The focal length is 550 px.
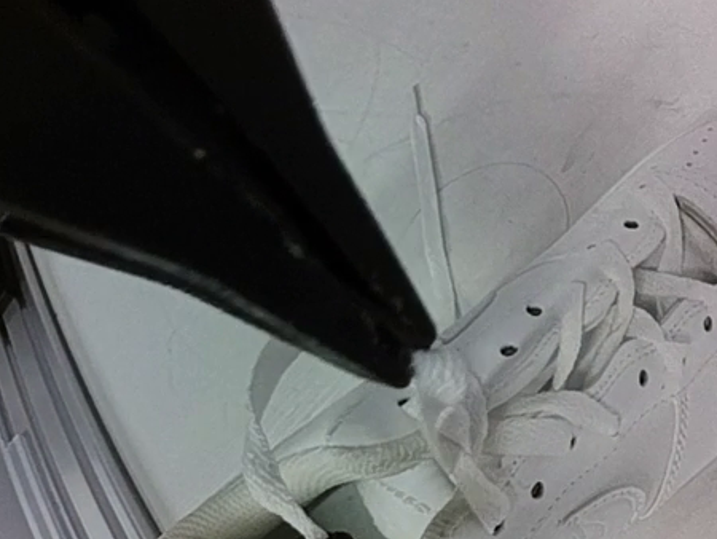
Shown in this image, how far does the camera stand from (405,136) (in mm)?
261

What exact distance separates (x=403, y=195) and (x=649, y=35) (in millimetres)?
144

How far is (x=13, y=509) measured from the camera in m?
0.300

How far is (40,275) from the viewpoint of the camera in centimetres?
36.0

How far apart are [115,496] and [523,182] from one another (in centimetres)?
26.7

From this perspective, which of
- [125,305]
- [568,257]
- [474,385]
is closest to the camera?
[474,385]

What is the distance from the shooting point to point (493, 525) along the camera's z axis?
0.332 feet

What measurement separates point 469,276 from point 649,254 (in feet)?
0.347

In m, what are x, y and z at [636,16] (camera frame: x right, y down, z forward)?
(0.137, -0.122, 0.226)

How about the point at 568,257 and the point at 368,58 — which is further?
the point at 368,58

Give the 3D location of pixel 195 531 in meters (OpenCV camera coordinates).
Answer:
(-0.046, 0.076, 0.142)

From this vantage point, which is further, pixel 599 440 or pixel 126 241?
pixel 599 440

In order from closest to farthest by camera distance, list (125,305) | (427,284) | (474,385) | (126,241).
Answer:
(126,241) < (474,385) < (427,284) < (125,305)

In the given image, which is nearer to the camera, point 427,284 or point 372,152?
point 427,284

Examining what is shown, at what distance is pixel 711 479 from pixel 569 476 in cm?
10.4

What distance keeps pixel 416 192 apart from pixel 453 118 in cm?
4.1

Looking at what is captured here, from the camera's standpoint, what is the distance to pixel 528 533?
0.108 meters

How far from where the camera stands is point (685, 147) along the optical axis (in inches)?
5.95

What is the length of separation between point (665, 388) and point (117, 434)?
0.283 m

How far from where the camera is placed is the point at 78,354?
0.320 metres

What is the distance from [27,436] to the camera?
30.8 cm

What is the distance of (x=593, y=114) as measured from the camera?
0.737 ft

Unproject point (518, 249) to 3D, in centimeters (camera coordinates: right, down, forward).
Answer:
(6.7, -0.8, 22.4)
